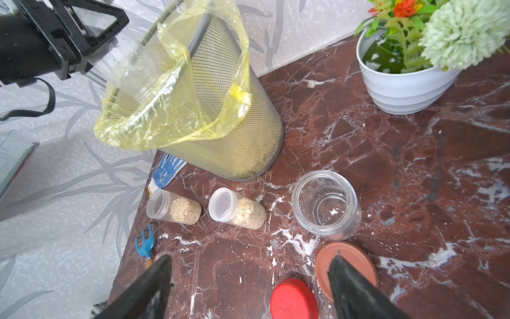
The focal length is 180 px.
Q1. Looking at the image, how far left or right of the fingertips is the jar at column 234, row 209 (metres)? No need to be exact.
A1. Looks like 0.03 metres to the left.

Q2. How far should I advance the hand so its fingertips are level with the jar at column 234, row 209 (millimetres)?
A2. 177 millimetres along the approach axis.

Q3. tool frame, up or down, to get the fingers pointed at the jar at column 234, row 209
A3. Move the gripper down.

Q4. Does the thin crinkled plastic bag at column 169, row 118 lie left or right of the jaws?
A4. Confirmed: left.

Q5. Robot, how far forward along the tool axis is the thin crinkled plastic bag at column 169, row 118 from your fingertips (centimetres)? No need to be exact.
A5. Roughly 16 centimetres.

